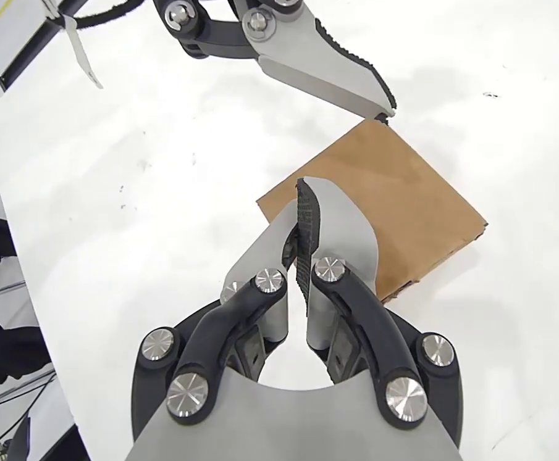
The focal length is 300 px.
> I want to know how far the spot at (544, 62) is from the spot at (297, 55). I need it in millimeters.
231 millimeters.
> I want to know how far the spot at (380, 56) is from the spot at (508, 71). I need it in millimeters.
104 millimeters.
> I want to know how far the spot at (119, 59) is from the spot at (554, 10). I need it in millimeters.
467 millimeters.
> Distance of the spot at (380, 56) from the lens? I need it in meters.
0.234 meters.
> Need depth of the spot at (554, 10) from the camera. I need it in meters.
0.180 meters.
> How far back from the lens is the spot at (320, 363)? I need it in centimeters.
21.4 centimeters.
